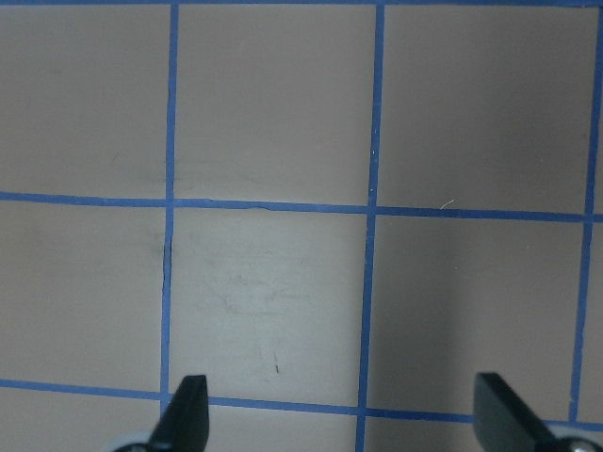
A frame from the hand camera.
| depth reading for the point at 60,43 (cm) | 53 |
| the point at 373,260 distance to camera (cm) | 51 |
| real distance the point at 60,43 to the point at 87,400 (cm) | 44 |
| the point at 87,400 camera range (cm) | 54 |
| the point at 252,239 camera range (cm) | 52 |
